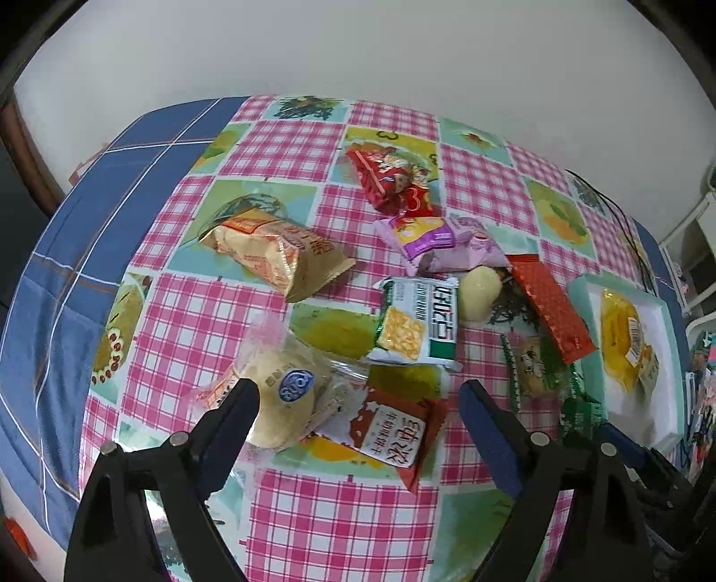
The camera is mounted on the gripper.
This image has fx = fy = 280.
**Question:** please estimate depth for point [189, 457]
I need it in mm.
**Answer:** 62

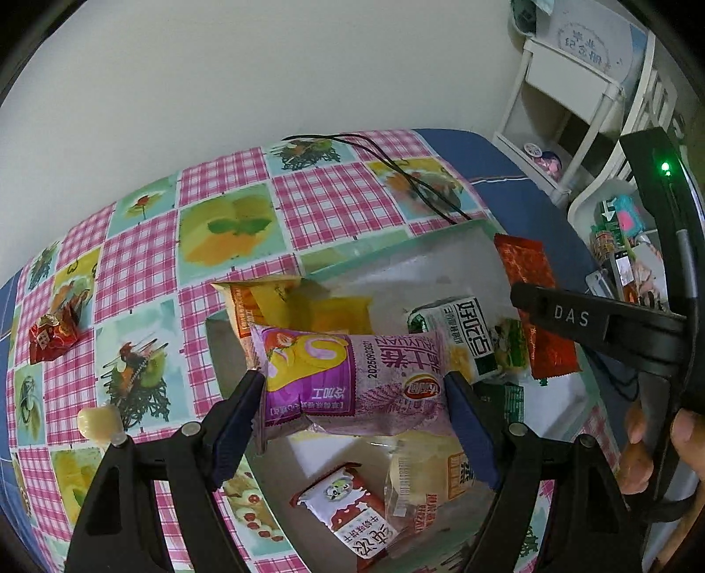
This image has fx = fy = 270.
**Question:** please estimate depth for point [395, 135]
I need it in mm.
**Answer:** 374

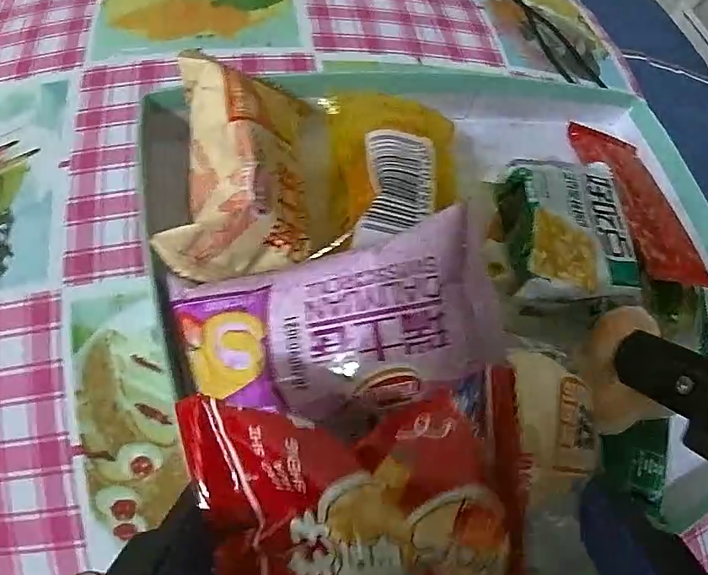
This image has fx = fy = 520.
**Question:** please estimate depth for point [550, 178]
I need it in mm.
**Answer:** 194

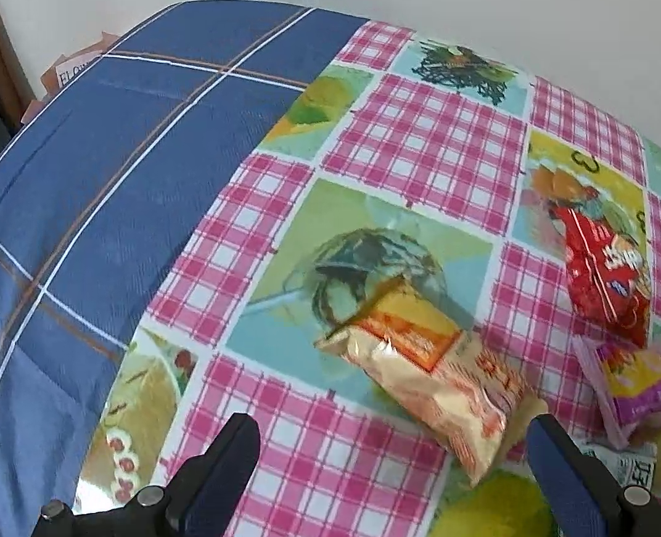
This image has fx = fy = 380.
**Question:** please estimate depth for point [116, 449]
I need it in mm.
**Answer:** 155

